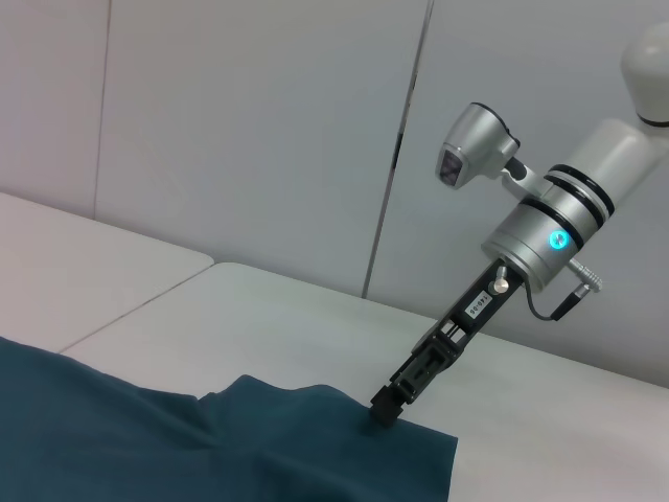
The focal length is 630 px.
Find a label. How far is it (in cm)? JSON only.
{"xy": [484, 298], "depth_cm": 44.5}
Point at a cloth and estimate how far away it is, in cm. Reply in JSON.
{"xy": [89, 436], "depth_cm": 43.4}
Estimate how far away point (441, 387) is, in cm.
60.4
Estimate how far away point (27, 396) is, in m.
0.462
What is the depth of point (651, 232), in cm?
69.8
